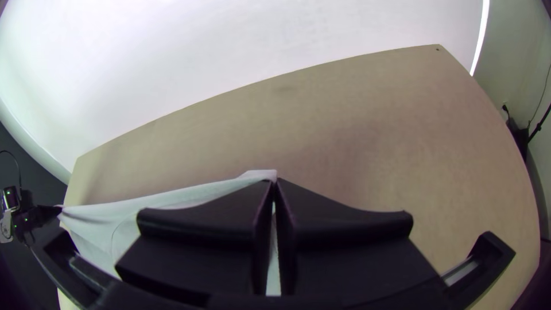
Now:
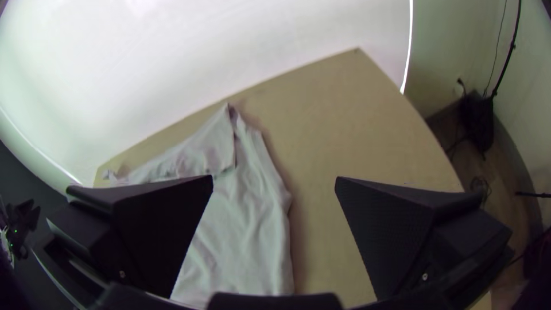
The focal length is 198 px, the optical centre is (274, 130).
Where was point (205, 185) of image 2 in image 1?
on the gripper
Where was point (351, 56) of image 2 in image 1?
[428, 52]
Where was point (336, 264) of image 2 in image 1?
out of view
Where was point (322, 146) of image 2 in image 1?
hidden
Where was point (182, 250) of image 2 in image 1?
on the gripper
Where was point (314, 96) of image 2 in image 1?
[385, 113]
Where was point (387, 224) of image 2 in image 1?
on the gripper
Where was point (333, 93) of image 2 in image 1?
[416, 111]
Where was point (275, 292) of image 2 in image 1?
out of view
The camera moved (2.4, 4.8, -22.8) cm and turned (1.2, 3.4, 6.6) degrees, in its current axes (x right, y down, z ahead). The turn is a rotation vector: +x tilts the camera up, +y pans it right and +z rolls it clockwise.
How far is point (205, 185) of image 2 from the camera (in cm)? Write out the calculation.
In image 1: it moves with the camera, so can't triangulate
Estimated depth ≈ 9.4 cm
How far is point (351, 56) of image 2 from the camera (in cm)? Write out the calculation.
In image 1: (428, 52)
Lens distortion: too large to triangulate
Estimated depth ≈ 48.5 cm
